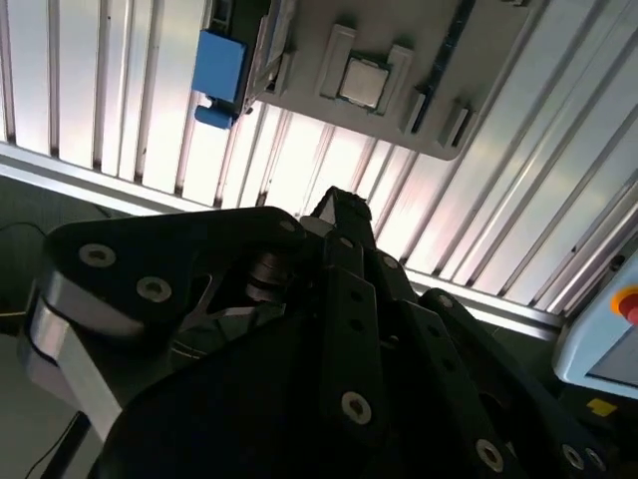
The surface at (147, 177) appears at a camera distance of 383 mm.
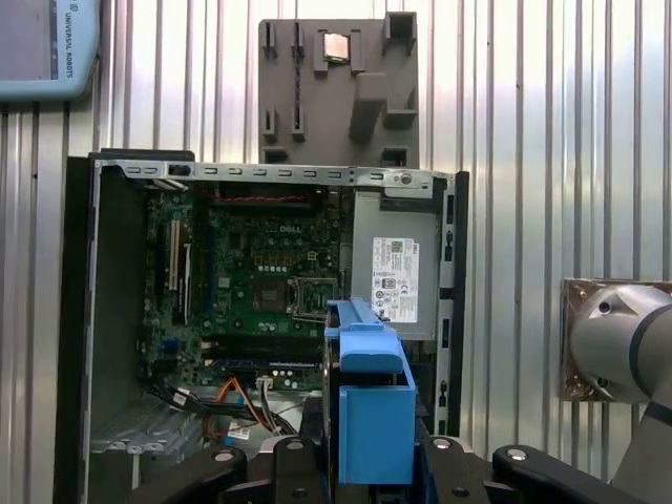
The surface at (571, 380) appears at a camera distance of 537 mm.
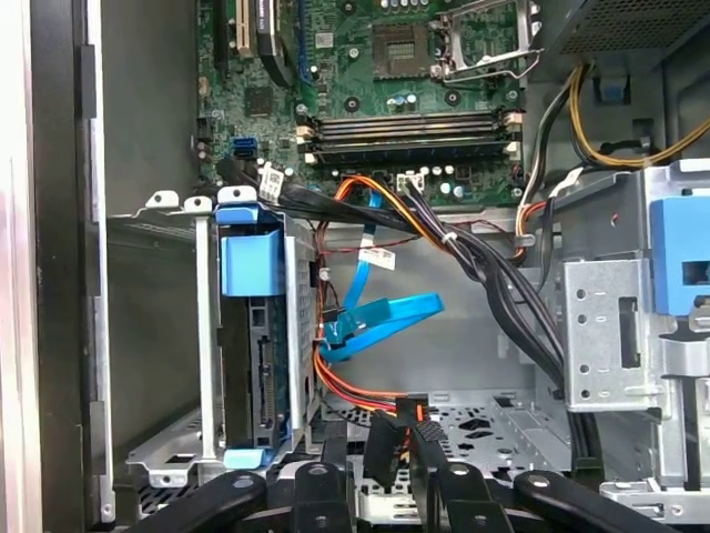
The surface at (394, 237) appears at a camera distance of 287 mm.
